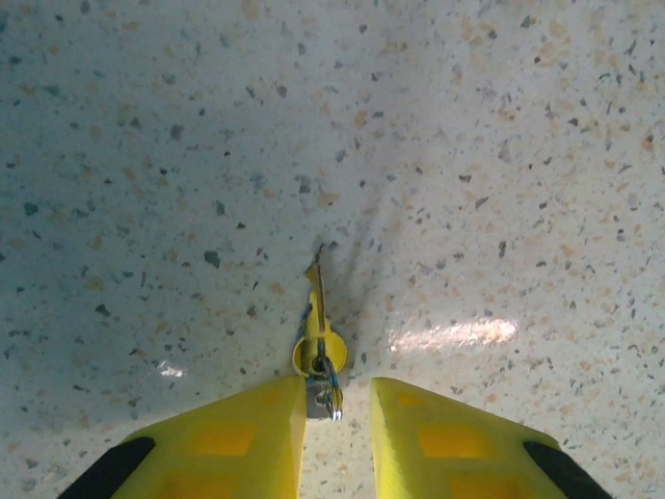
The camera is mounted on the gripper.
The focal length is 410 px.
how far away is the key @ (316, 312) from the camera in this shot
Depth: 100 mm.
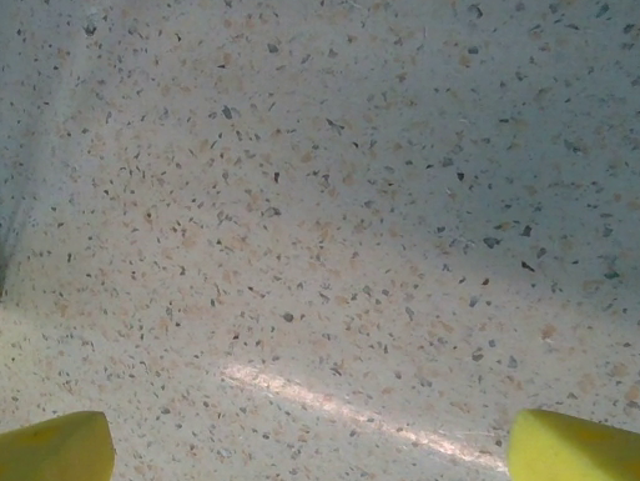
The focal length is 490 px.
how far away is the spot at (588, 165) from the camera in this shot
Depth: 133 mm.
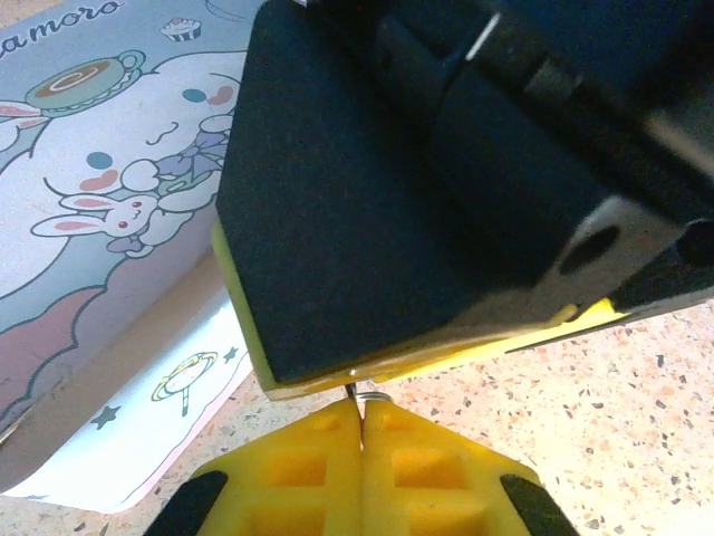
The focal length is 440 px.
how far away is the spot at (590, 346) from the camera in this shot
Depth: 168 mm.
